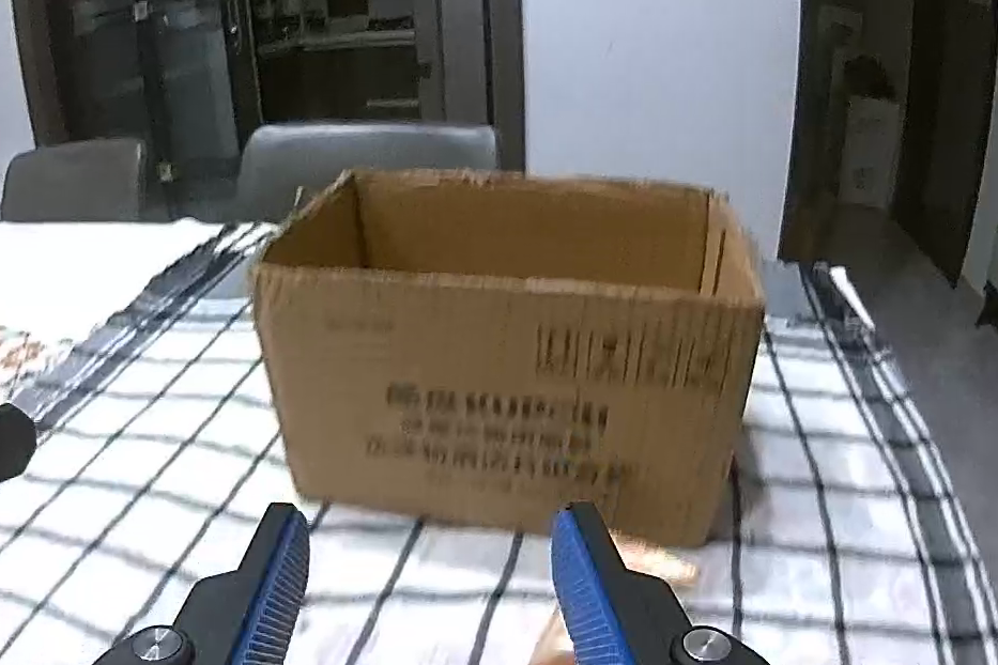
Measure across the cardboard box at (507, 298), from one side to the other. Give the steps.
Actual span ≈ 20.2 cm
Edge pixels: (486, 525), (519, 175)
Apparent span = sqrt((519 - 486)^2 + (525 - 175)^2) = 352 px
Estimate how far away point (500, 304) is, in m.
0.265
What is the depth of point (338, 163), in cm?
79.5
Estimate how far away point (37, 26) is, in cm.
163.0
